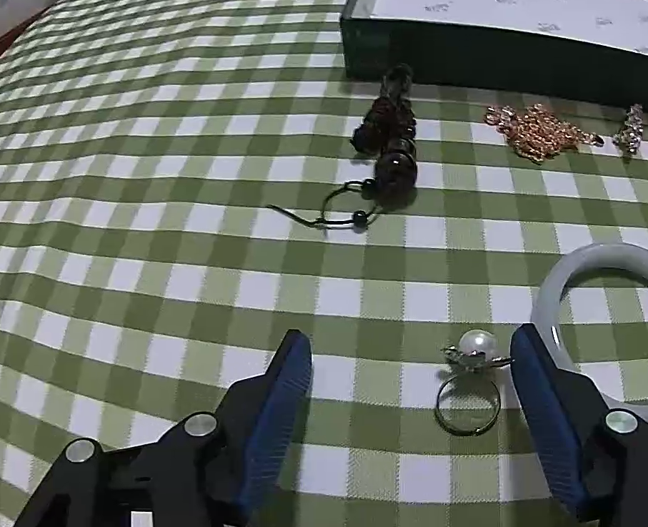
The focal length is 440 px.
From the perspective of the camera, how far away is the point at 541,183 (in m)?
0.162

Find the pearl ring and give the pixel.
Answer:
(469,382)

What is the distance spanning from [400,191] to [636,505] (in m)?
0.136

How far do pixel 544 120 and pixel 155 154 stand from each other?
18.5 cm

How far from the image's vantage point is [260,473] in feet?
0.251

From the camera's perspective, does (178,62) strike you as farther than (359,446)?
Yes

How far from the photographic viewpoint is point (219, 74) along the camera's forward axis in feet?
0.763

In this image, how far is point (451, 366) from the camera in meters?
0.128

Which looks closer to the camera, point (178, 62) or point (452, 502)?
point (452, 502)

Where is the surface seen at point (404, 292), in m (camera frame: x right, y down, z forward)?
(0.026, 0.010, 0.145)

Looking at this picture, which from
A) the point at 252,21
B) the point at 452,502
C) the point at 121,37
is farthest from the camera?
the point at 121,37

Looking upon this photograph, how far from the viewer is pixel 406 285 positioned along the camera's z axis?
146mm

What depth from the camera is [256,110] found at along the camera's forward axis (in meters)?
0.208

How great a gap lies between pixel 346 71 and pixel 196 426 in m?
0.196

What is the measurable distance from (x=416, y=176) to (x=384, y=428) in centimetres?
9.5

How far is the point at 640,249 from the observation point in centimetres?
13.1

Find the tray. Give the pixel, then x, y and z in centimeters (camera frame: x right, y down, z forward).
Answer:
(549, 65), at (10.6, -9.6, 17.6)

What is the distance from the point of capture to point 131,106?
0.228 m

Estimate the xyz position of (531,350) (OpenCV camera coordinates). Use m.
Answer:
(0.049, 0.022, 0.095)
